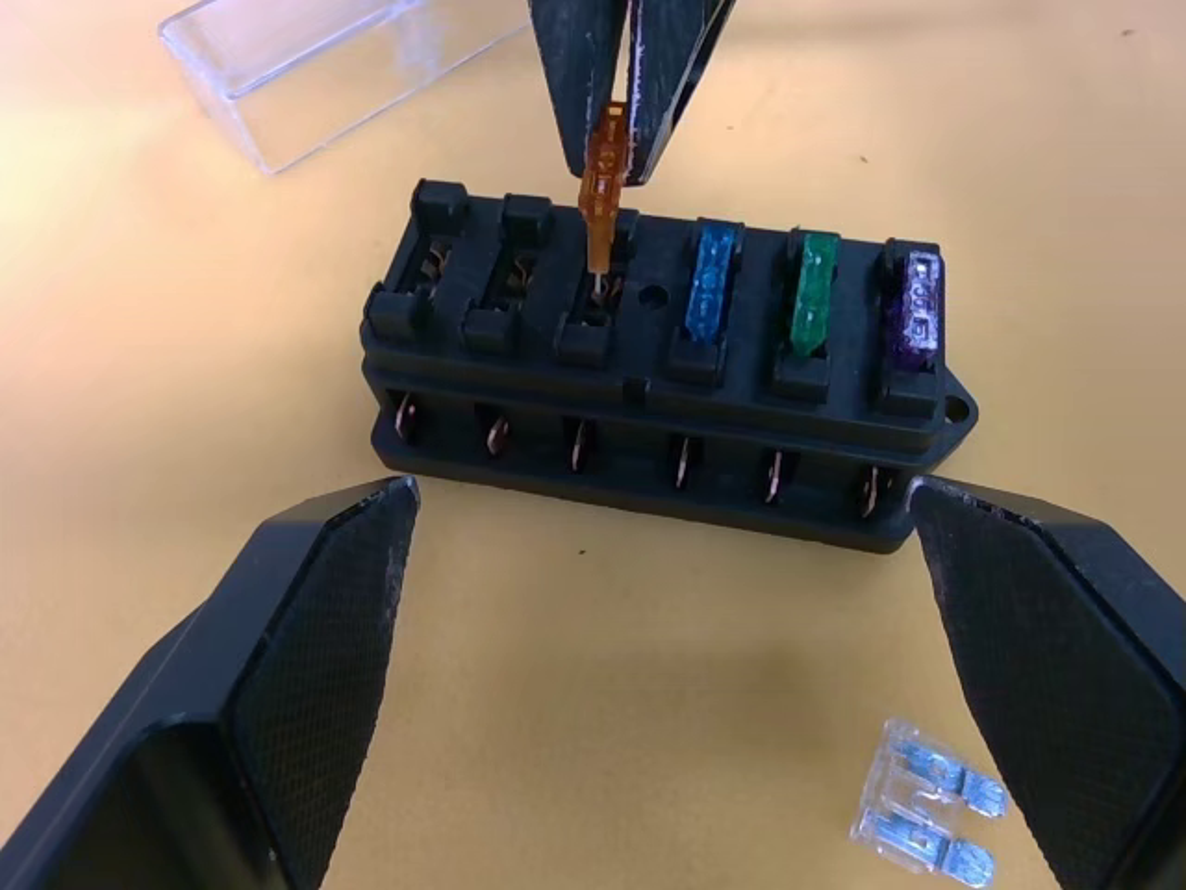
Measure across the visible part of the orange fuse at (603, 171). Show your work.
Actual size: about 2.5 cm
Endpoints: (587, 269), (615, 101)
Apparent size = sqrt((615 - 587)^2 + (269 - 101)^2) = 170 px
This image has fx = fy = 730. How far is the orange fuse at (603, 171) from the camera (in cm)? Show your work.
Distance = focal length * actual size / apparent size = 730 * 2.5 / 170 = 10.7 cm
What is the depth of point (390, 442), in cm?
13.3
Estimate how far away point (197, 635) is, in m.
0.06
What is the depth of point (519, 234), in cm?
12.5
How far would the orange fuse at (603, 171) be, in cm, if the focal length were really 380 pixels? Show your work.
Distance = focal length * actual size / apparent size = 380 * 2.5 / 170 = 5.6 cm
